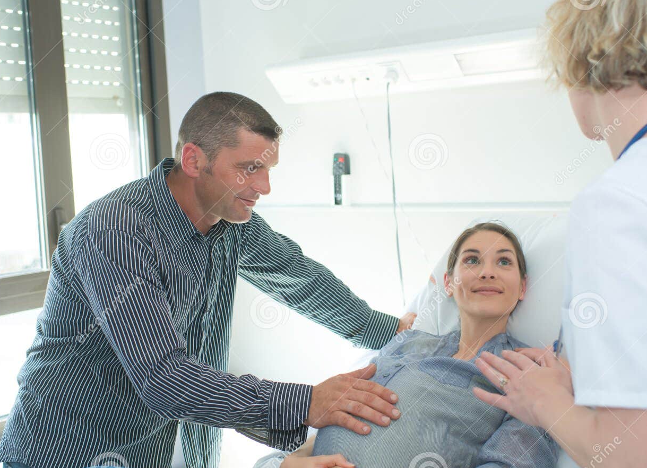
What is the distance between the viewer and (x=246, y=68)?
3.24 meters

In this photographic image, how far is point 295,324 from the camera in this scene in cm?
321

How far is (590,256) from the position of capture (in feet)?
2.68

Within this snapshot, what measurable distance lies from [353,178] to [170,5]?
52.2 inches

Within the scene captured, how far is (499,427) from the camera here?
1539 millimetres

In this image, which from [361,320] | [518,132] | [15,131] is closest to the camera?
[361,320]

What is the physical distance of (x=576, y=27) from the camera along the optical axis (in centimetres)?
97

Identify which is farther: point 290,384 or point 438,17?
point 438,17

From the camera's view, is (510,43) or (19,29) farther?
(19,29)

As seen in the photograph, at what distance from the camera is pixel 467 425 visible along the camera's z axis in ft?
5.01

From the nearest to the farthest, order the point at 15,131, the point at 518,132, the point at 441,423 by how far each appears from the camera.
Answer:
the point at 441,423 < the point at 518,132 < the point at 15,131

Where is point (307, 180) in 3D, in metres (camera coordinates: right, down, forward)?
(-0.07, -0.25, 3.09)

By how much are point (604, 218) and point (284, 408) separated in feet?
2.87

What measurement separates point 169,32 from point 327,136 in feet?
3.41

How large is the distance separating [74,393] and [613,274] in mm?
1334

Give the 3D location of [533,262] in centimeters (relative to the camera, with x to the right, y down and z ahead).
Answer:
(62, 9, 197)

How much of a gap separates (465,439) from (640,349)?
32.2 inches

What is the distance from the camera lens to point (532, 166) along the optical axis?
2.40m

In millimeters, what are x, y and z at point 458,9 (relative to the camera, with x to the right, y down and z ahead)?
(504, -838, 2501)

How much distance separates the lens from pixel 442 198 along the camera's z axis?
105 inches

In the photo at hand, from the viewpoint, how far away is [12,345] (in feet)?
9.92

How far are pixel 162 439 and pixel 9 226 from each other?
158cm
